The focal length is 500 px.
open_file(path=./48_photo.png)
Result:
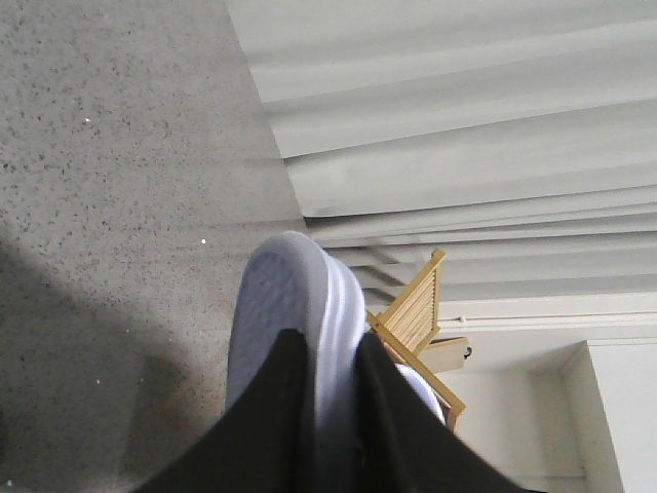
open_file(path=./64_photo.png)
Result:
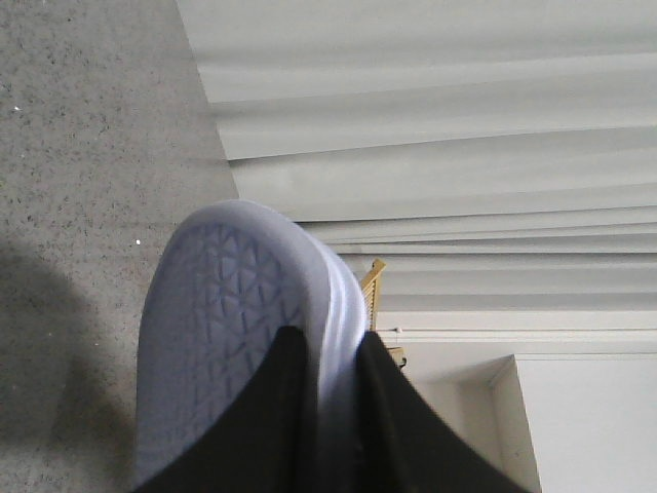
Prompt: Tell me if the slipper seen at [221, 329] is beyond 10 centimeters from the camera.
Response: Yes

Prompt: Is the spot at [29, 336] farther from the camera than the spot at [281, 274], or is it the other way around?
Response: spot at [29, 336]

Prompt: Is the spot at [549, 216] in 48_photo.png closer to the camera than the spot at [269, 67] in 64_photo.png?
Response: No

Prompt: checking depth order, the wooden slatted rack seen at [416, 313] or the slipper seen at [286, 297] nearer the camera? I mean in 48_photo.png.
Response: slipper

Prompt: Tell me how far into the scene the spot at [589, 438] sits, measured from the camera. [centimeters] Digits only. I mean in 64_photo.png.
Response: 149.1

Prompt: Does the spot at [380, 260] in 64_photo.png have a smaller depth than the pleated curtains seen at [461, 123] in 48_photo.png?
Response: No

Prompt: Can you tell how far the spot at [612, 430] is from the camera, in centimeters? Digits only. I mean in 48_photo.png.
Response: 145.0

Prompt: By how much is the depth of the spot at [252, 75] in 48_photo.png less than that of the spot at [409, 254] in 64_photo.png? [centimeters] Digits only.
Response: 46.5

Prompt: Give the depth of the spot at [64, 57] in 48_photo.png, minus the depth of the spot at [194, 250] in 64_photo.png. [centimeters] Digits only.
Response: 13.3

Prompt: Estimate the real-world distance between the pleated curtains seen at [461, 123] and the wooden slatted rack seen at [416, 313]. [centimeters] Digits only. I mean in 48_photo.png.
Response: 51.9

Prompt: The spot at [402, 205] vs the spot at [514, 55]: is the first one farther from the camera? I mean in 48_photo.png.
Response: Yes

